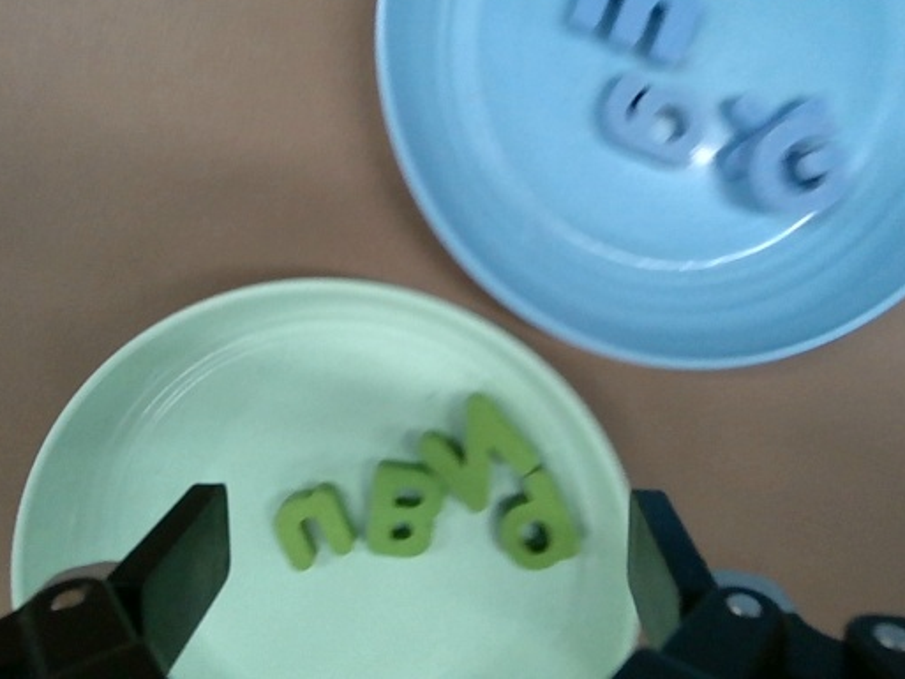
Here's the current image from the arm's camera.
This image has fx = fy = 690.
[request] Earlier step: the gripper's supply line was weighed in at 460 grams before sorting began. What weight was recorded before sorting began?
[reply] 460 grams
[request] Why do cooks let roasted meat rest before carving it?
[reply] Resting helps the meat hold on to its juices when it is cut.
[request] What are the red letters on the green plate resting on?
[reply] The letters on the green plate are green, not red, and they rest directly on the plate.
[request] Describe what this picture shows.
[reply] Two plates, one pale green and one blue, sit on a brown surface holding letter shapes of matching colours, with dark gripper jaws at the bottom edge.
[request] how far till the fingertips are even with the green letters @ (431, 499)
[reply] 6.1 centimetres
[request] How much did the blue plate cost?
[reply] Can't tell from the photo.
